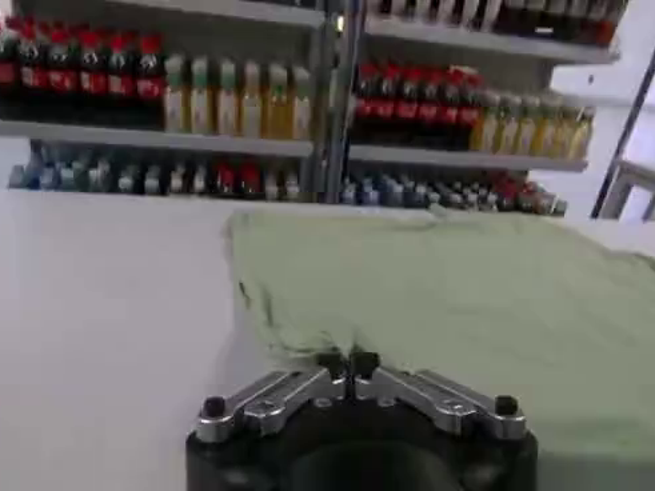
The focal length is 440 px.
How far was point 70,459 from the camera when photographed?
248 millimetres

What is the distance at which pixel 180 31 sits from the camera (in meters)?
1.409

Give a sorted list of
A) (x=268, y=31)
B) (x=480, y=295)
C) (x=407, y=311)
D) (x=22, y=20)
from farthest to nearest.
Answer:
(x=268, y=31), (x=22, y=20), (x=480, y=295), (x=407, y=311)

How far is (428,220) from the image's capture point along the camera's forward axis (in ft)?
2.177

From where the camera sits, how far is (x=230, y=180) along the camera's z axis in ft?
4.414

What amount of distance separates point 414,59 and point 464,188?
1.647 ft

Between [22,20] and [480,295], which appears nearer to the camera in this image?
[480,295]

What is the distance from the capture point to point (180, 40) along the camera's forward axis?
1.421 m

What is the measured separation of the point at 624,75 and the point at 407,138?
4.803 feet

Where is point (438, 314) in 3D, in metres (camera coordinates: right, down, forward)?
(0.110, 0.068, 0.440)

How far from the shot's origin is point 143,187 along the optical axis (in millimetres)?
1341

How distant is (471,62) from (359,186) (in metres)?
0.656

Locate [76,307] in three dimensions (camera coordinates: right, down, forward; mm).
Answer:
(-218, 54, 376)

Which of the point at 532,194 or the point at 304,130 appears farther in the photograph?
the point at 532,194

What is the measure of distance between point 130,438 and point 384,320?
235 millimetres

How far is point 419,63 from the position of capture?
5.231 ft

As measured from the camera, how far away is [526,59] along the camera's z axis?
5.651ft

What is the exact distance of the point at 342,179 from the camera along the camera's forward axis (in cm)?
135.8

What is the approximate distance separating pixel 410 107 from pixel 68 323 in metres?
1.231

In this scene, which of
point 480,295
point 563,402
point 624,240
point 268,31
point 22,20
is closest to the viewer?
point 563,402

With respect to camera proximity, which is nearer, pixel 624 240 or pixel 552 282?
pixel 552 282

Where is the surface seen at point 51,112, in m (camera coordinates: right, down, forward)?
(-0.750, -0.360, 1.178)

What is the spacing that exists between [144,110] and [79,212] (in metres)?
0.796
